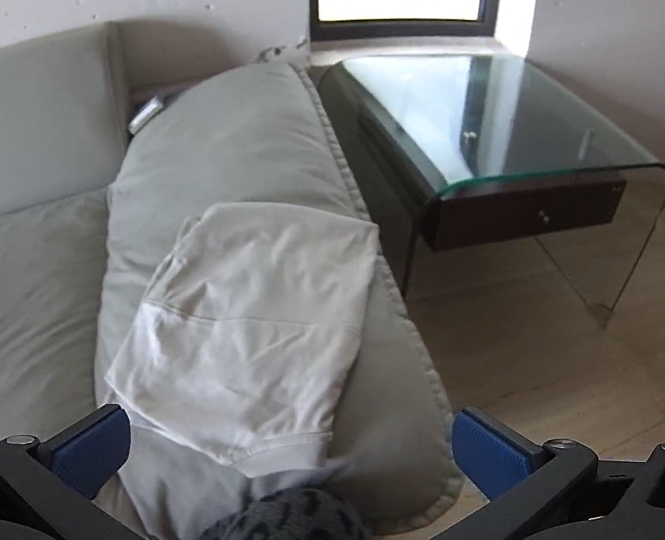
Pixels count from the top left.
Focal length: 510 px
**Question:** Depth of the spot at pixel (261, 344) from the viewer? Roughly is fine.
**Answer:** That's 0.41 m.

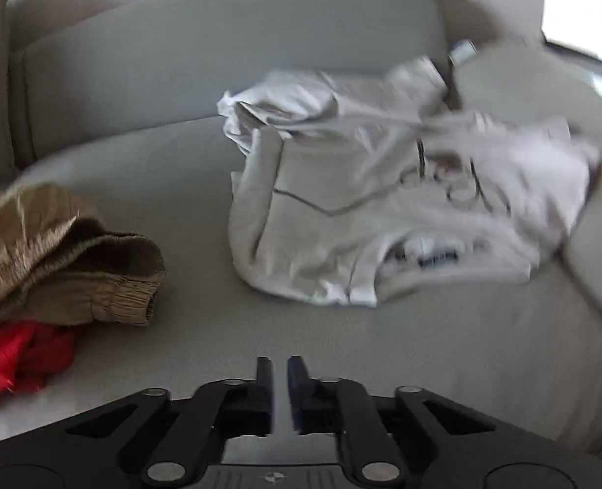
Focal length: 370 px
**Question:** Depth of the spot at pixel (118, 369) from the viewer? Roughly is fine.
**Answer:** That's 0.21 m.

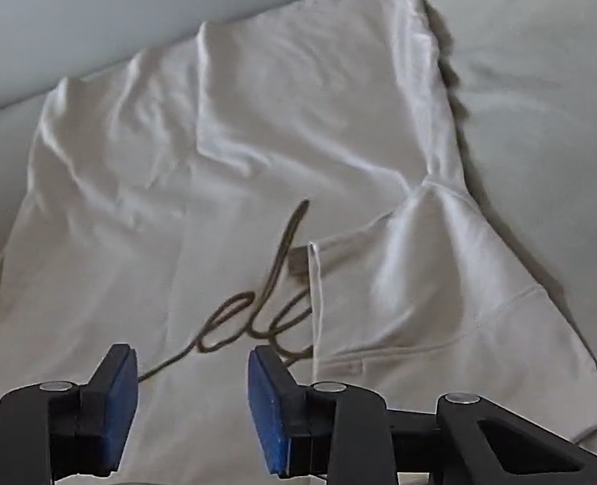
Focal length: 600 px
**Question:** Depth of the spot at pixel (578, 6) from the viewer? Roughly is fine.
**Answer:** That's 0.32 m.

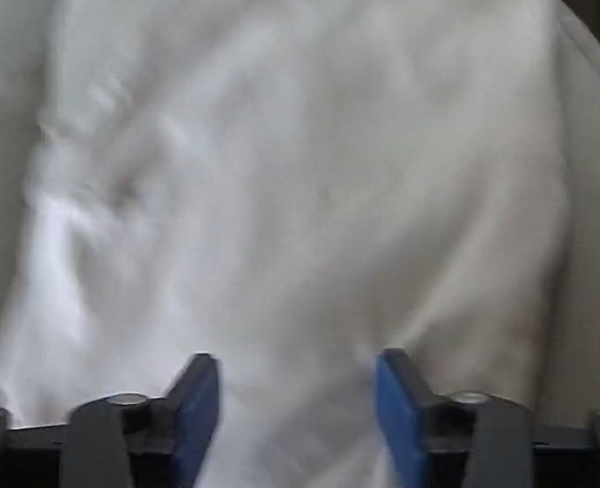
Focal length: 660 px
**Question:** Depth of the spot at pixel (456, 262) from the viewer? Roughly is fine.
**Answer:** That's 0.16 m.

